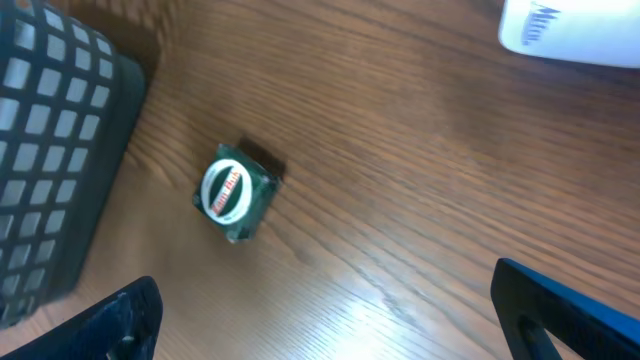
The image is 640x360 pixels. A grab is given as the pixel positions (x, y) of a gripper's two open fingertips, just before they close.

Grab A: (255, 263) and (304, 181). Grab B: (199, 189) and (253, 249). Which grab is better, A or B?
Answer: B

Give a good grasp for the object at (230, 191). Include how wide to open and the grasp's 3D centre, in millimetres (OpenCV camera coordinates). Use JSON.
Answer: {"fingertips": [[239, 250], [283, 167]], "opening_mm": 85, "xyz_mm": [-49, 28, 283]}

